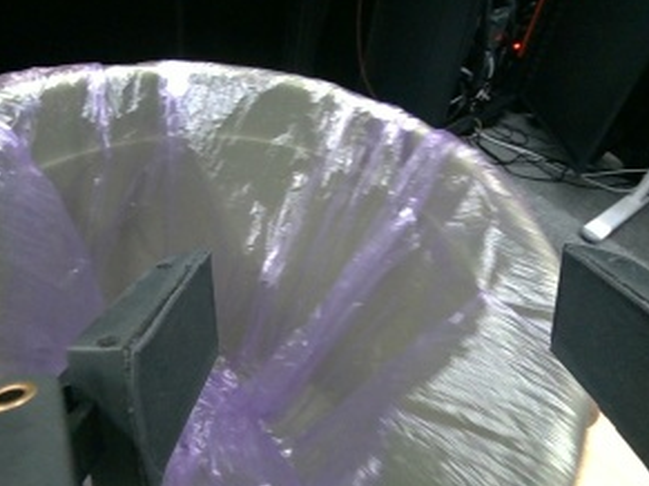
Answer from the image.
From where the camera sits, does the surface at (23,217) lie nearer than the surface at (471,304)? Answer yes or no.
No.
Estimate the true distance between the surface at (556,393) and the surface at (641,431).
4.3 cm.
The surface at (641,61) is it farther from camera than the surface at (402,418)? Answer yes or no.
Yes.
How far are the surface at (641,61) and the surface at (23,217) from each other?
161.6 cm.
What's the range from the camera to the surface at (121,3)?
124.2 cm.
